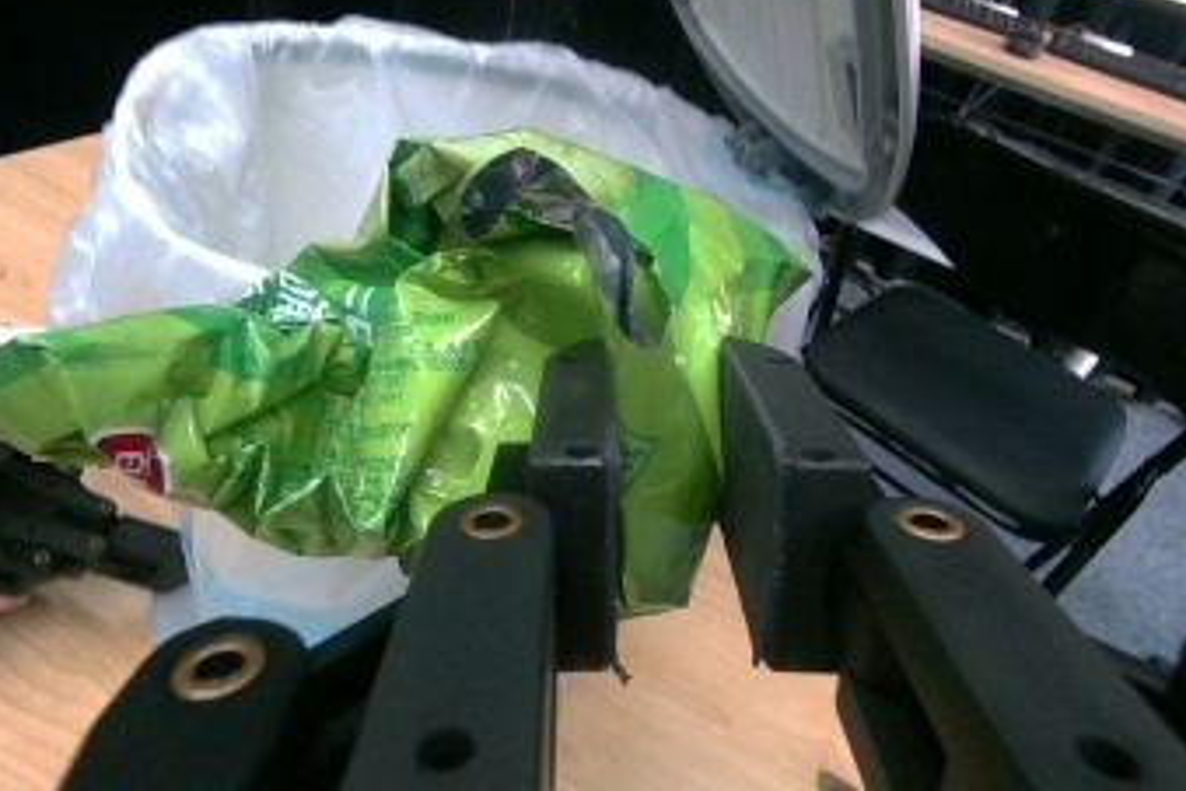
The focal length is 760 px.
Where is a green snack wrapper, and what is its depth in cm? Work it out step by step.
Position in the image: (309, 407)
Edges: (291, 547), (438, 142)
Size in pixels = √((438 - 291)² + (547 - 142)²) = 431 px
True size ≈ 6.1 cm
Distance from the camera = focal length · true size / size in pixels = 760 · 6.1 / 431 = 10.8 cm
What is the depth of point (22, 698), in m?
0.310
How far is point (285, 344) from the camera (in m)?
0.099
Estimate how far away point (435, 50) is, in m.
0.311
